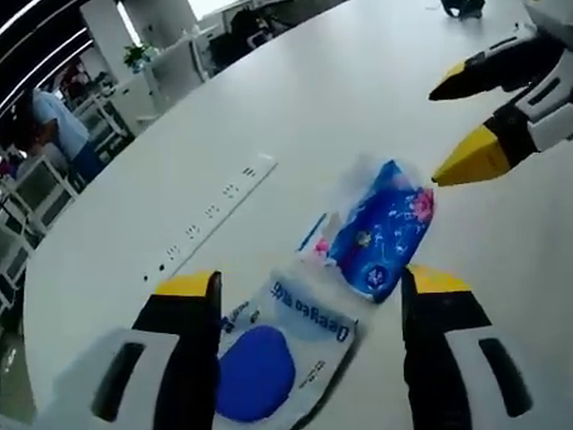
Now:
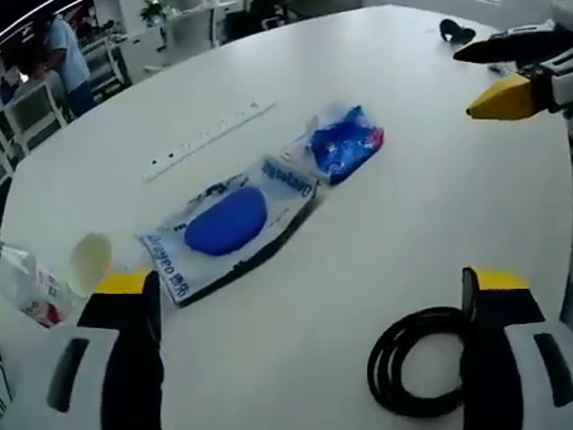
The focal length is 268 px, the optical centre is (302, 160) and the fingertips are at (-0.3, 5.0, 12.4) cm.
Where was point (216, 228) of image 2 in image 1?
[235, 389]
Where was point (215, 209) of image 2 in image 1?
[227, 361]
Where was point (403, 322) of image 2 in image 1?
out of view
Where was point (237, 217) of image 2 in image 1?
[257, 374]
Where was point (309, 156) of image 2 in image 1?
[335, 272]
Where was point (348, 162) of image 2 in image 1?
[394, 258]
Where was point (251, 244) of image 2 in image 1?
[283, 411]
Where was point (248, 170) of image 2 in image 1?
[255, 298]
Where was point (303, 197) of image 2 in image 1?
[340, 342]
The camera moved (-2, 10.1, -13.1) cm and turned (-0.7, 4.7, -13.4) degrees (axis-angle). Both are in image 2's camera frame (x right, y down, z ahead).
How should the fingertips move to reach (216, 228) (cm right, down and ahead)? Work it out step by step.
Same point in image 1: (235, 389)
Lens distortion: too large to triangulate
Estimated depth ≈ 29.0 cm
Right of the camera ≈ -9.9 cm
Down from the camera ≈ 7.9 cm
Offset = (right, down, depth) - fingertips = (-9.9, 7.9, 29.0) - (-0.3, 5.0, 12.4) = (-9.6, 2.9, 16.6) cm
If I closed now, would that point be between the fingertips? no
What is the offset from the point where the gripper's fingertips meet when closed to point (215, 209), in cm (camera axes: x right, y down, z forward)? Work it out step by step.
Same point in image 1: (227, 361)
Lens distortion: too large to triangulate
Estimated depth ≈ 31.4 cm
Right of the camera ≈ -10.7 cm
Down from the camera ≈ 6.1 cm
Offset = (right, down, depth) - fingertips = (-10.7, 6.1, 31.4) - (-0.3, 5.0, 12.4) = (-10.4, 1.1, 19.0) cm
If I closed now, would that point be between the fingertips? no
